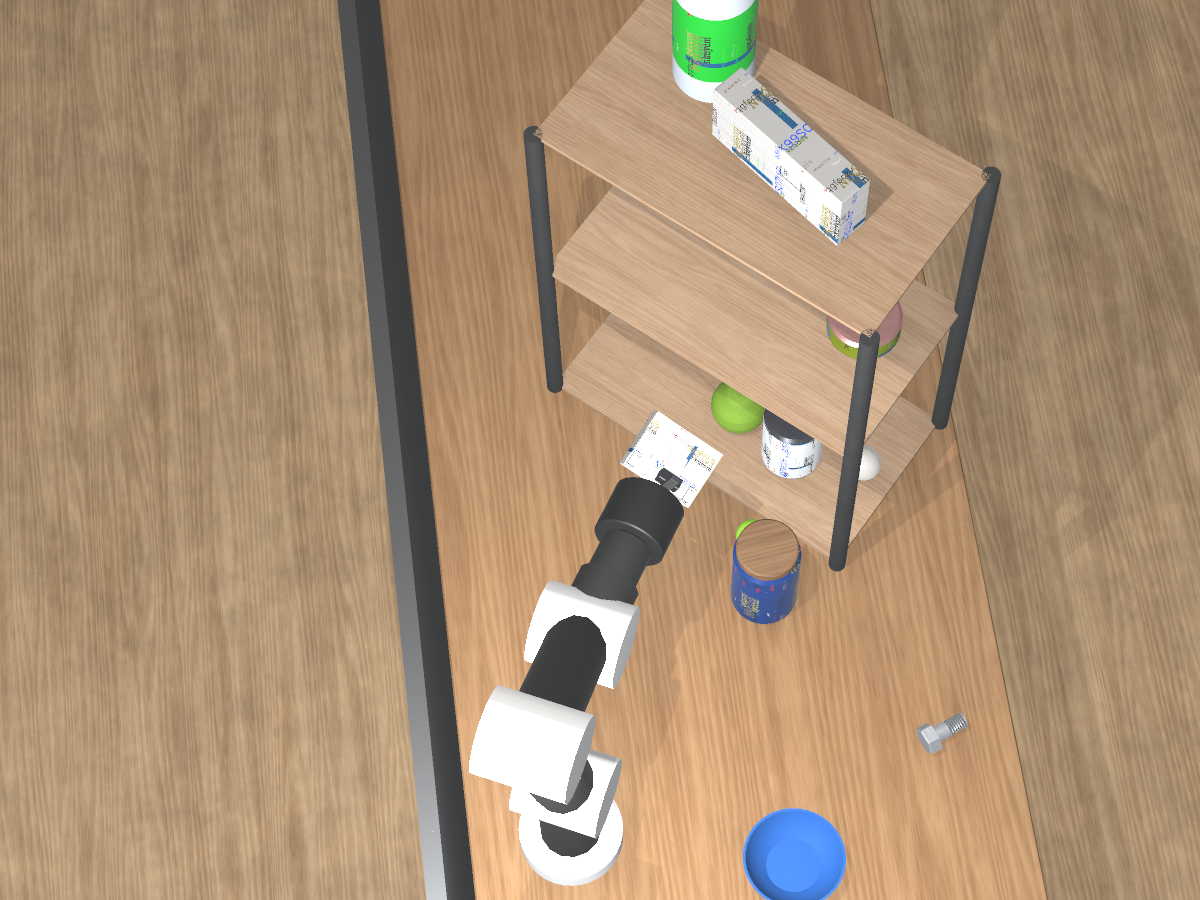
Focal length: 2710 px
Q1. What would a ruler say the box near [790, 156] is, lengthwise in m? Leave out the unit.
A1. 0.20

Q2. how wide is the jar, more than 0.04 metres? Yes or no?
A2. Yes.

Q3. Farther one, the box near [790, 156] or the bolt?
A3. bolt

